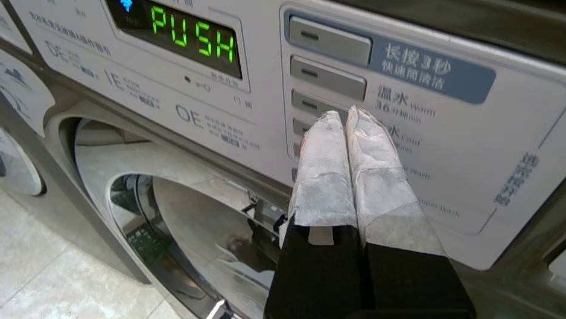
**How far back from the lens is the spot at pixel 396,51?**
0.105 m.

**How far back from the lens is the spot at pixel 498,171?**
0.116 m.

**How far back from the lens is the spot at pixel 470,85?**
0.100 m.

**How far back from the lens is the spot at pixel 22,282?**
1.099 m.

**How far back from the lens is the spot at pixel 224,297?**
0.594 m.

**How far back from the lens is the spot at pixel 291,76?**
0.135 m.

